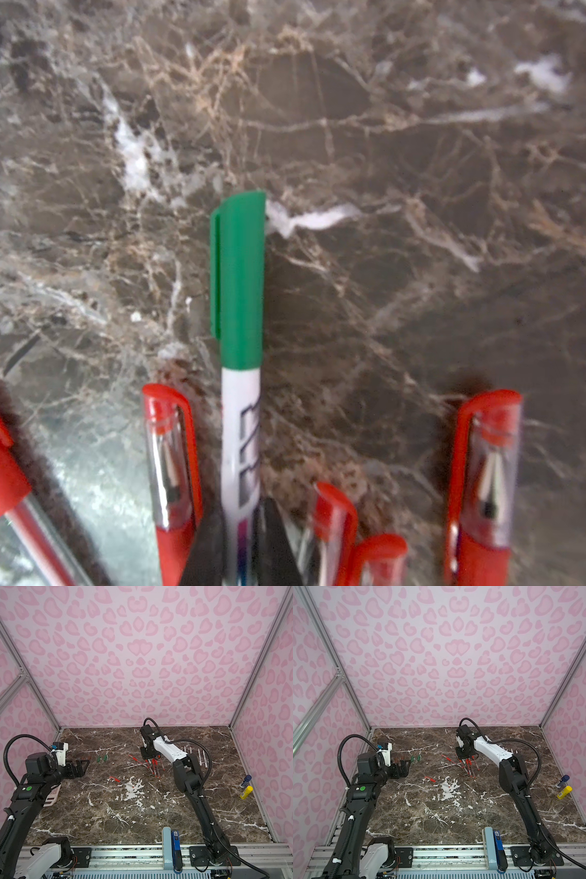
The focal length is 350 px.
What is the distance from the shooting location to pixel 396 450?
4.04 inches

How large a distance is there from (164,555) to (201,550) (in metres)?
0.042

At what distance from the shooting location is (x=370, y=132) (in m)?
0.097

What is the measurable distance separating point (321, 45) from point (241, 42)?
0.021 meters

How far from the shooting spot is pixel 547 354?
0.340ft

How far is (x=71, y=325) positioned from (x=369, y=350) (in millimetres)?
86

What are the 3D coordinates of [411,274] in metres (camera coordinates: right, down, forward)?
(0.031, -0.005, 0.100)

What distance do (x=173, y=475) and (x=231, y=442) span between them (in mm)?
22

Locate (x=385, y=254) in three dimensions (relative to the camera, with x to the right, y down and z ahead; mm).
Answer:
(24, -10, 99)

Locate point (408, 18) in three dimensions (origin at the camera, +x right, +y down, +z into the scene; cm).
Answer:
(2.9, -6.7, 9.6)

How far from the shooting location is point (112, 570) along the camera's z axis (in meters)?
0.100

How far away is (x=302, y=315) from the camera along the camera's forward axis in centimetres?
9.8

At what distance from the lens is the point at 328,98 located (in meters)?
0.095

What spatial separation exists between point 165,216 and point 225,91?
3.6cm

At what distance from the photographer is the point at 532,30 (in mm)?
98

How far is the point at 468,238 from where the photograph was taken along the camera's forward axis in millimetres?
100

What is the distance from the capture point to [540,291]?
10.2cm

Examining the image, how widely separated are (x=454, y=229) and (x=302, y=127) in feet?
0.157
